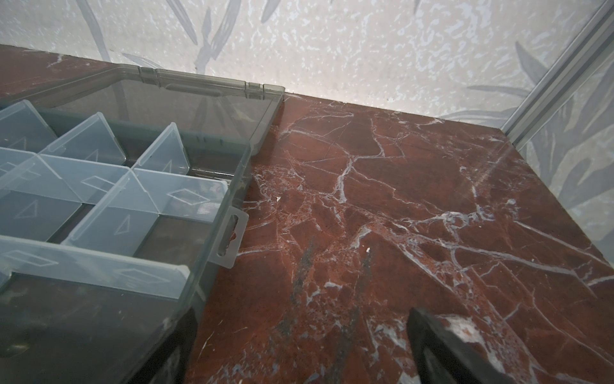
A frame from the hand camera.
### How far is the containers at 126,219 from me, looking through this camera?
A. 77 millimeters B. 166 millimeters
B

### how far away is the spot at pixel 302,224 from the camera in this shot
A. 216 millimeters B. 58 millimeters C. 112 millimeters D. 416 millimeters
A

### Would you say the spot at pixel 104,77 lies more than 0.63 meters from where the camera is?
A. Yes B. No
B

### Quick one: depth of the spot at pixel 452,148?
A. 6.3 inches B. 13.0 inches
B

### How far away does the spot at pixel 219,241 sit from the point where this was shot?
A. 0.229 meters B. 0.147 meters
B

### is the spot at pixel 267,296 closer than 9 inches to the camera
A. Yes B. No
A

